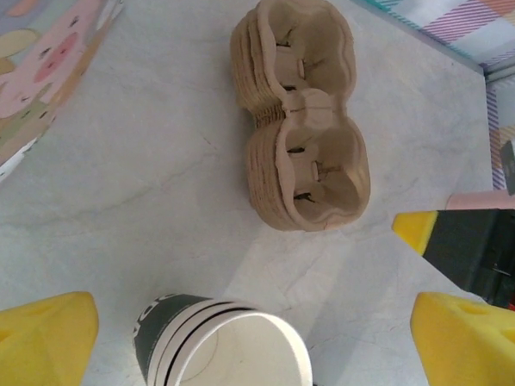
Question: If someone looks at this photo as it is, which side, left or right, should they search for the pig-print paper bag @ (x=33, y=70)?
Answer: Left

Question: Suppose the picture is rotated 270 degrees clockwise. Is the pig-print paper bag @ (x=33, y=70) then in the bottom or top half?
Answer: Bottom

